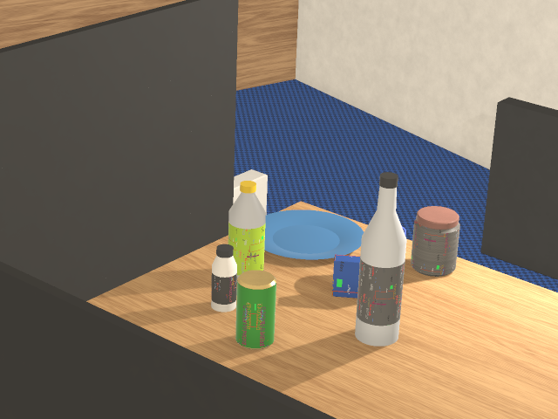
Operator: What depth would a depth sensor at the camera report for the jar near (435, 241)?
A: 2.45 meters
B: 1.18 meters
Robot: A
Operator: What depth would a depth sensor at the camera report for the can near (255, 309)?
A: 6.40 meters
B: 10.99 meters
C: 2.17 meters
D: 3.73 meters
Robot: C
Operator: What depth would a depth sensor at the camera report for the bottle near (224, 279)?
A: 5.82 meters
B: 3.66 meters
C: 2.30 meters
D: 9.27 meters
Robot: C
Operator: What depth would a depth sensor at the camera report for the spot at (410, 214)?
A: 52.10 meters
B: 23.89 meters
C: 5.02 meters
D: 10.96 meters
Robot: C
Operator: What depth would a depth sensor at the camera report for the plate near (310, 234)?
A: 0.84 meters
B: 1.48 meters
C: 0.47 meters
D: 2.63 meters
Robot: D
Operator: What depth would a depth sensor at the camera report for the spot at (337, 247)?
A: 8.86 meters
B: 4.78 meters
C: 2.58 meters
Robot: C
